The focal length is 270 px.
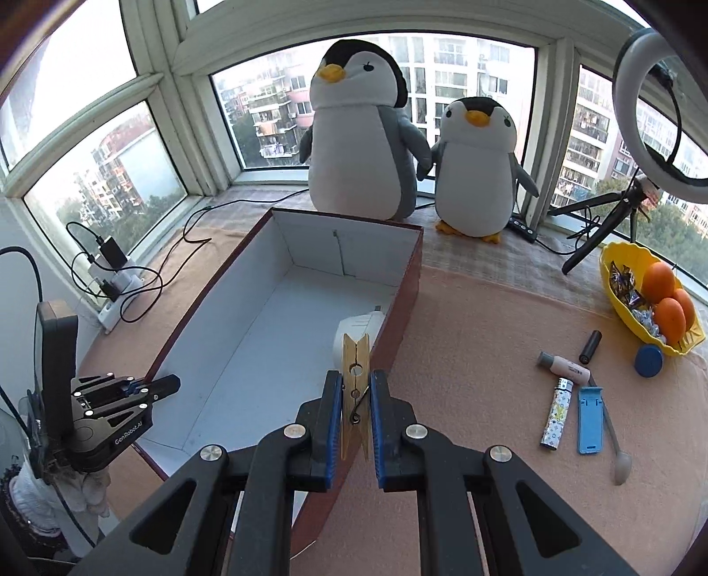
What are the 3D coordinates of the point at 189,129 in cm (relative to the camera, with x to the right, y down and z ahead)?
(-38.4, -41.4, 44.5)

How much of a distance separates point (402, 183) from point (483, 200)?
119 mm

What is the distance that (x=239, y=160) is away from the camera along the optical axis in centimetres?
57.8

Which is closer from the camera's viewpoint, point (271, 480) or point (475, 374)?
point (271, 480)

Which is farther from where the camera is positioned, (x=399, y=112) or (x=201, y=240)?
(x=201, y=240)

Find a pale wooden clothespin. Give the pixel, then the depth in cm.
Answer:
[355, 395], 11.5 cm

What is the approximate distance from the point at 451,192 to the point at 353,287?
0.636 ft

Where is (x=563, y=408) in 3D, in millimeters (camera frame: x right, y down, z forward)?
(223, 107, 214)

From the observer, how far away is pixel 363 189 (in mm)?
371

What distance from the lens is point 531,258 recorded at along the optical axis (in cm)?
35.3

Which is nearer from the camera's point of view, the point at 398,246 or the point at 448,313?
the point at 398,246

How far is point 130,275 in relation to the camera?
40.6 cm

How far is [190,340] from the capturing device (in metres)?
0.24

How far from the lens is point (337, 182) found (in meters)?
0.38

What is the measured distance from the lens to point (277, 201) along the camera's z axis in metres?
0.52

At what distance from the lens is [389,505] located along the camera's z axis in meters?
0.20

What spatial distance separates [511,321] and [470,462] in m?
0.28

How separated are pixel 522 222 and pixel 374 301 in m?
0.31
